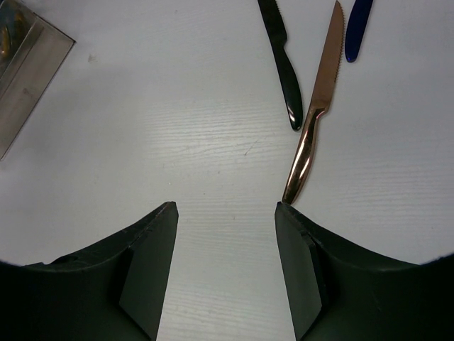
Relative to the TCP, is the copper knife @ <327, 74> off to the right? yes
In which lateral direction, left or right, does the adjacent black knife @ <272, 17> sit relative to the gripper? Right for the adjacent black knife @ <272, 17>.
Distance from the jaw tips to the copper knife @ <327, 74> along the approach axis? 17.1 cm ahead.
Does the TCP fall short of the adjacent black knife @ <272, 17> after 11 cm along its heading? yes
